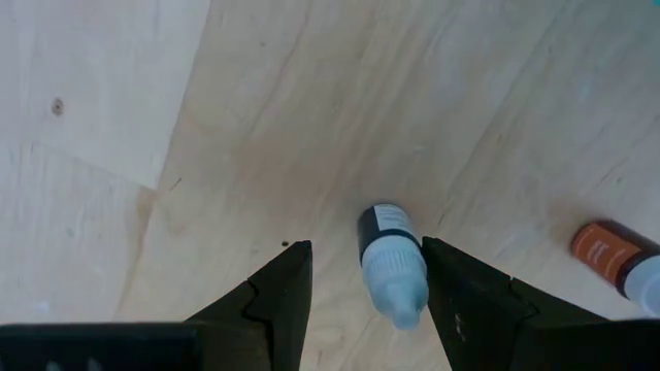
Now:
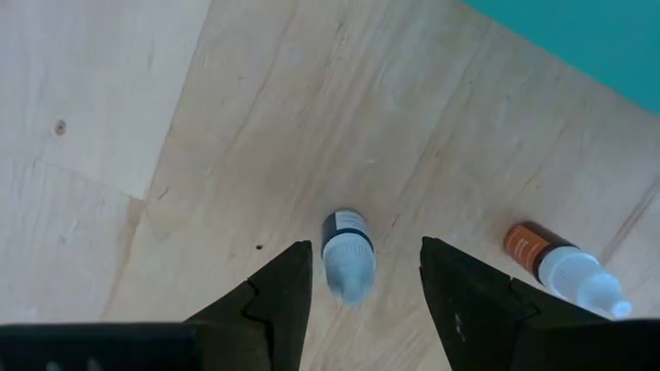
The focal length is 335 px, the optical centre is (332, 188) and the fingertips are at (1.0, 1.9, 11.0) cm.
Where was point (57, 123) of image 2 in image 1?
[53, 101]
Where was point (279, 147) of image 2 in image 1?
[310, 130]
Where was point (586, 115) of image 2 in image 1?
out of view
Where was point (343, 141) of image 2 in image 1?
[387, 123]
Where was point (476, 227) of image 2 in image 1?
[539, 225]
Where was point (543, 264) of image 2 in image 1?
[633, 275]
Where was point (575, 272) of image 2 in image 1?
out of view
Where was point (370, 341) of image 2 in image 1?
[407, 348]
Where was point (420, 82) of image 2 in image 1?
[485, 49]
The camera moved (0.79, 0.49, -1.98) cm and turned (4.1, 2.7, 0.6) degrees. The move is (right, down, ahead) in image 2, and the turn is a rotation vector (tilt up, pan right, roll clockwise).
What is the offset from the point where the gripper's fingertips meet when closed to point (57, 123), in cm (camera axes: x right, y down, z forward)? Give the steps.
Same point in image 1: (53, 101)
Lens distortion: small
Without the rotation = (53, 101) rotated by (-4.1, -2.7, -0.6) degrees = (29, 126)
Parallax in x = 29 - 57 = -28 px
Pixels from centre = 29 - 332 = -303 px
Depth = (focal length × move right - pixels from centre × move ahead) / parallax = (335 × 0.79 - (-303) × (-1.98)) / (-28) = (264.65 - 599.94) / (-28) = -335.29 / (-28) = 12.0 cm
Right of the camera ≈ -10.0 cm
Down from the camera ≈ -2.4 cm
Offset = (right, down, depth) - fingertips = (-10.0, -2.4, 12.0) - (1.0, 1.9, 11.0) = (-11.0, -4.3, 1.0) cm
If I closed now, would that point be between the fingertips? no
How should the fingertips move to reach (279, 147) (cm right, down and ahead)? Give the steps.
Same point in image 1: (310, 130)
Lens distortion: small
Without the rotation = (310, 130) rotated by (-4.1, -2.7, -0.6) degrees = (294, 155)
Parallax in x = 294 - 279 = 15 px
Pixels from centre = 294 - 332 = -38 px
Depth = (focal length × move right - pixels from centre × move ahead) / parallax = (335 × 0.79 - (-38) × (-1.98)) / 15 = (264.65 - 75.24) / 15 = 189.41 / 15 = 12.6 cm
Right of the camera = (x - centre x) × depth / focal length = (279 - 332) × 12.6 / 335 = -2.0 cm
Down from the camera = (y - centre y) × depth / focal length = (147 - 188) × 12.6 / 335 = -1.5 cm
Offset = (right, down, depth) - fingertips = (-2.0, -1.5, 12.6) - (1.0, 1.9, 11.0) = (-3.0, -3.4, 1.6) cm
If I closed now, would that point be between the fingertips? no
